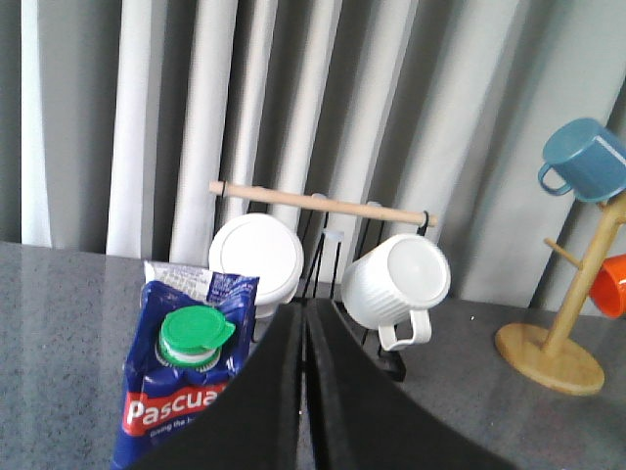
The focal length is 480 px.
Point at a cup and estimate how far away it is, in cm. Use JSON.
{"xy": [392, 286], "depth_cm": 44.5}
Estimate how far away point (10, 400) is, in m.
0.415
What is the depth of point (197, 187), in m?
0.627
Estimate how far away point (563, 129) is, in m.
0.539
